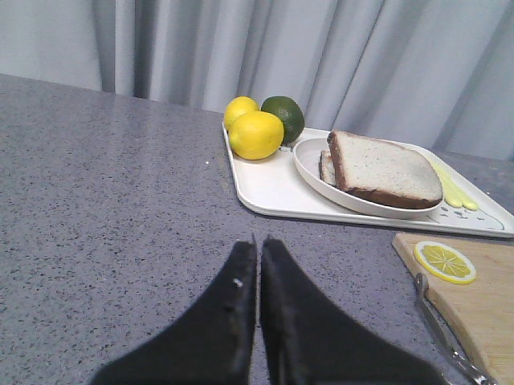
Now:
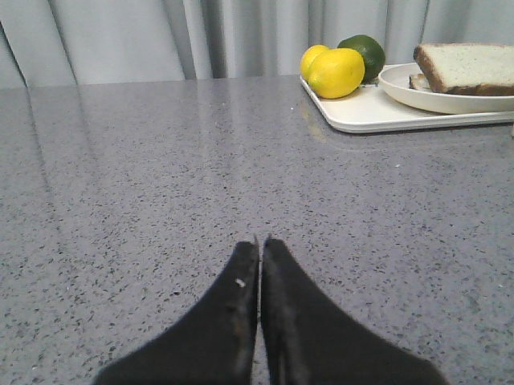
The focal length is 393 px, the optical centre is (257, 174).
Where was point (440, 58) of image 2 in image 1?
[349, 150]
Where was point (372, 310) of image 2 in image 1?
out of view
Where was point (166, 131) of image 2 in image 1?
[65, 169]
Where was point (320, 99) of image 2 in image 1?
[236, 159]
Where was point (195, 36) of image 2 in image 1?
[122, 49]
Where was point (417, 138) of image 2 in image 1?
[313, 231]
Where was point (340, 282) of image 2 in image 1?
out of view
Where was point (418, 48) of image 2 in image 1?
[332, 133]
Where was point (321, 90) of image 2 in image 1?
[239, 150]
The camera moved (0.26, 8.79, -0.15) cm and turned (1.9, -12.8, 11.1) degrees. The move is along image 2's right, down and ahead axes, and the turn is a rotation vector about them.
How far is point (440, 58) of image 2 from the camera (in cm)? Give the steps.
Same point in image 1: (349, 150)
Lens distortion: small
Without the rotation = (349, 150) rotated by (-1.9, 12.8, -11.1) degrees = (442, 134)
Disparity in y = 134 - 58 = 76 px
Pixels from centre = 134 - 174 = -40 px
Depth = (focal length * move down - pixels from centre * move ahead) / disparity = (393 * 8.79 - (-40) * (-0.15)) / 76 = (3454.47 - 6) / 76 = 3448.47 / 76 = 45.4 cm
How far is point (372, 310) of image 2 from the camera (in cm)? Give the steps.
Same point in image 1: out of view, so can't triangulate
Depth by eye ≈ 19.5 cm
